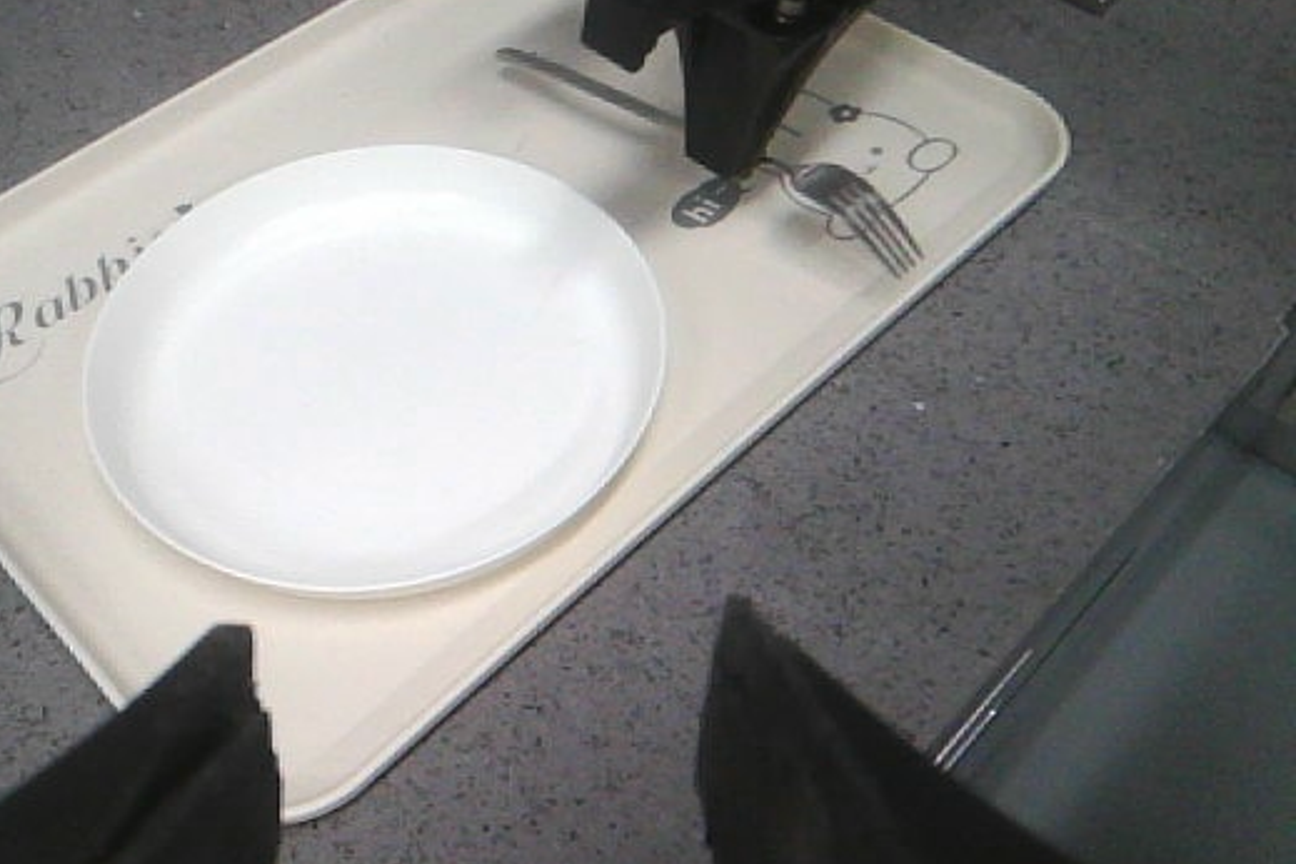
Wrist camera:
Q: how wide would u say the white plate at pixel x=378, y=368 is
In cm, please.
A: approx. 18.2 cm
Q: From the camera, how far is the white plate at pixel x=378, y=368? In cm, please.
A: approx. 40.1 cm
